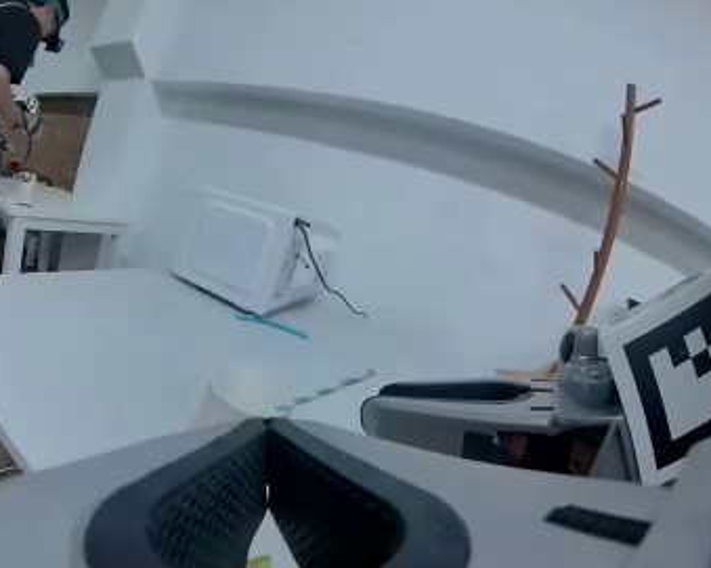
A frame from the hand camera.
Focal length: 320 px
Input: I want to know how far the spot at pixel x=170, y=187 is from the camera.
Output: It's about 53.3 inches away.
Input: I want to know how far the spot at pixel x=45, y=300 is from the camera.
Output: It's about 13.6 inches away.
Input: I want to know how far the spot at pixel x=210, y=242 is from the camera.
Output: It's about 26.3 inches away.
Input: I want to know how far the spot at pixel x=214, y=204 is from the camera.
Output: It's about 26.0 inches away.
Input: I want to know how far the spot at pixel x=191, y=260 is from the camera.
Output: It's about 26.9 inches away.
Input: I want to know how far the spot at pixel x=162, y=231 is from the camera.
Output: It's about 54.0 inches away.
